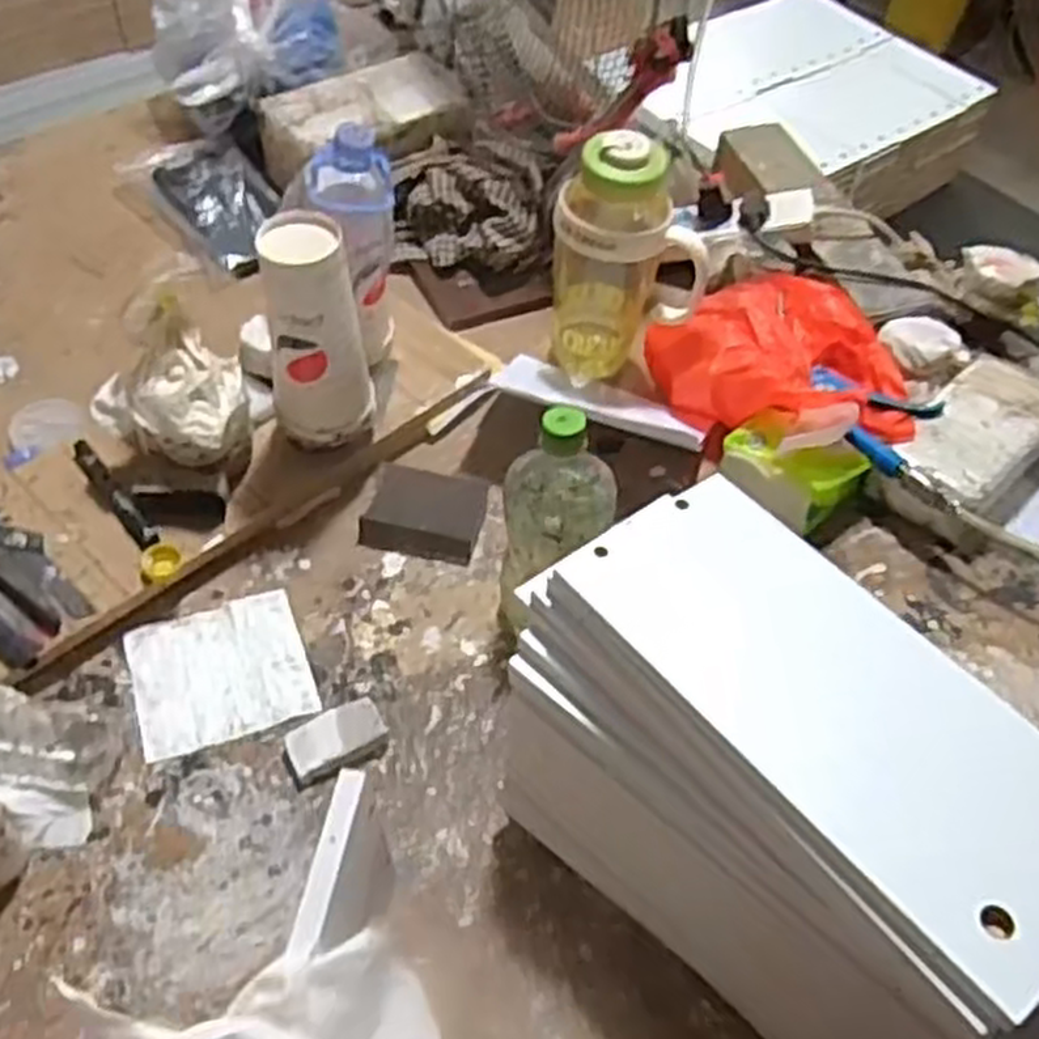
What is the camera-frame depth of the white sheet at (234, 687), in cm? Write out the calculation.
Opposite edges: (133, 701), (306, 651)
Physical size parallel to the image plane ≈ 13.5 cm
Size in pixels = sqrt((306 - 133)^2 + (701 - 651)^2) = 180 px
Focal length ≈ 1010 px
Depth = focal length * physical size / size in pixels = 1010 * 13.5 / 180 = 75.8 cm
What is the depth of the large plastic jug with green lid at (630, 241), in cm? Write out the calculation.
Opposite edges: (612, 130), (607, 379)
Physical size parallel to the image plane ≈ 23.5 cm
Size in pixels = sqrt((612 - 607)^2 + (379 - 130)^2) = 249 px
Depth = focal length * physical size / size in pixels = 1010 * 23.5 / 249 = 95.3 cm
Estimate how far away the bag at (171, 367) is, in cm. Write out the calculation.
Opposite edges: (179, 268), (178, 466)
Physical size parallel to the image plane ≈ 15.3 cm
Size in pixels = sqrt((179 - 178)^2 + (466 - 268)^2) = 198 px
Depth = focal length * physical size / size in pixels = 1010 * 15.3 / 198 = 78.0 cm
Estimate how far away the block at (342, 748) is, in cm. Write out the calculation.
Opposite edges: (286, 763), (383, 720)
Physical size parallel to the image plane ≈ 7.5 cm
Size in pixels = sqrt((383 - 286)^2 + (763 - 720)^2) = 106 px
Depth = focal length * physical size / size in pixels = 1010 * 7.5 / 106 = 71.5 cm
